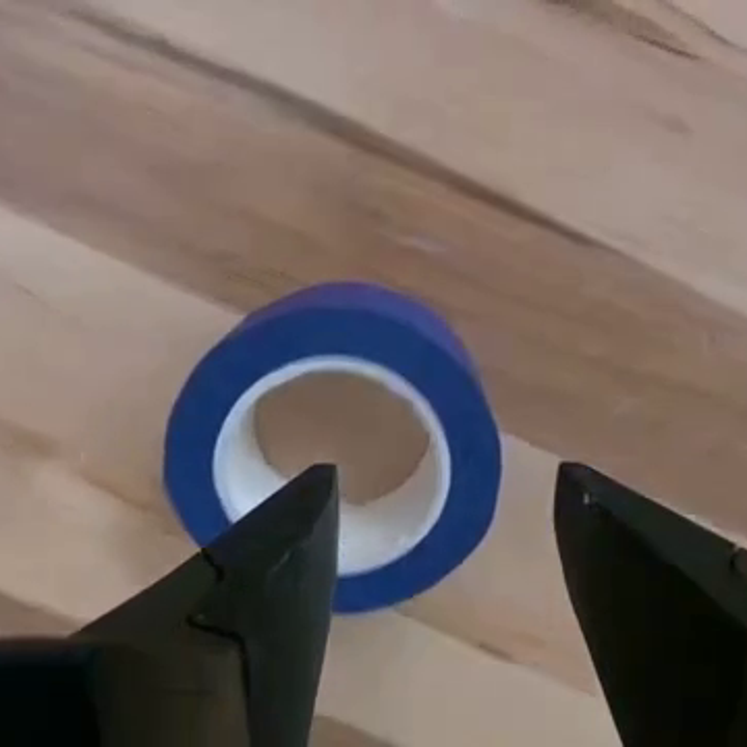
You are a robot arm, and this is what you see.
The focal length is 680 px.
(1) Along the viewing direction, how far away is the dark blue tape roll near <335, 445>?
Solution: 5.9 inches
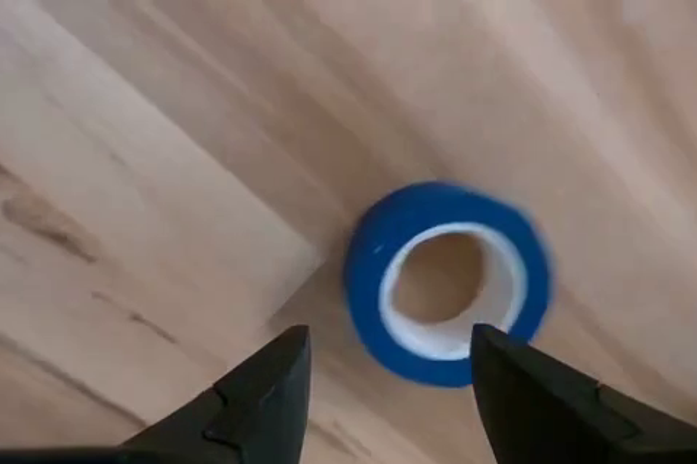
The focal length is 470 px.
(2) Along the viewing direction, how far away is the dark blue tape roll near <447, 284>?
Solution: 6.5 inches
